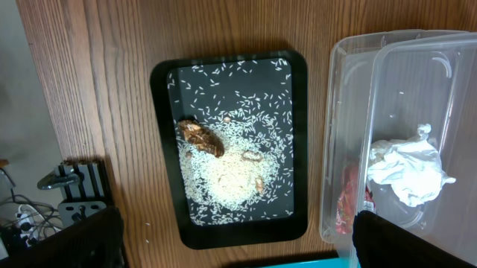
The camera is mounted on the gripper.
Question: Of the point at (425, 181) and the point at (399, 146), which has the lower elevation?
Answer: the point at (399, 146)

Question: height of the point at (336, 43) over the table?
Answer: approximately 0.0 cm

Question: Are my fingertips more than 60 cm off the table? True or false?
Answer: false

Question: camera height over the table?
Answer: approximately 33.2 cm

